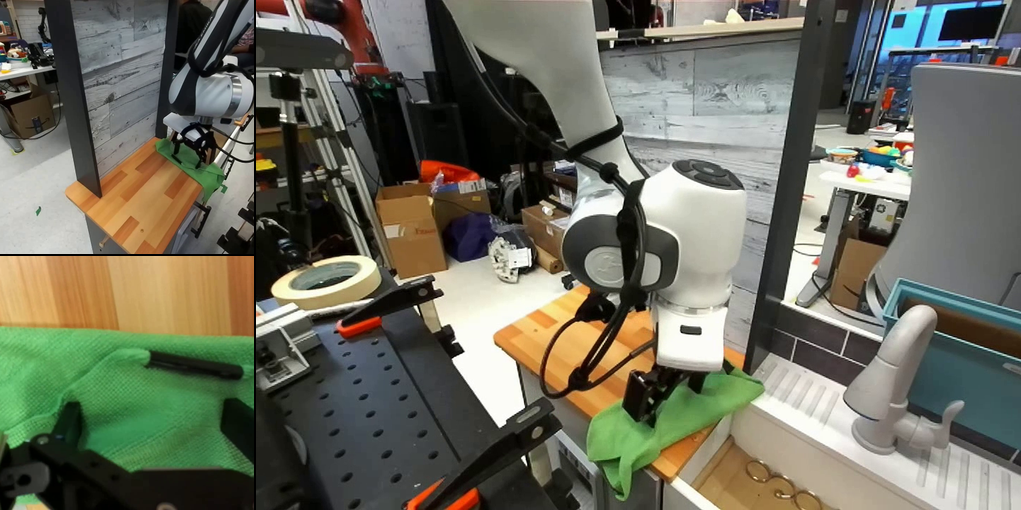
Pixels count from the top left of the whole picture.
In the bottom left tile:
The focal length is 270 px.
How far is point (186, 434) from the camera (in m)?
0.160
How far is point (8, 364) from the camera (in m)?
0.154
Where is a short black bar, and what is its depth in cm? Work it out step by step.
Pixel: (194, 365)
Opposite edges: (149, 359), (243, 373)
Size in pixels = sqrt((243 - 149)^2 + (373 - 359)^2) = 95 px
Real size: about 5.2 cm
Distance = focal length * real size / size in pixels = 270 * 5.2 / 95 = 14.8 cm
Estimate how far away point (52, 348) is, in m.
0.150
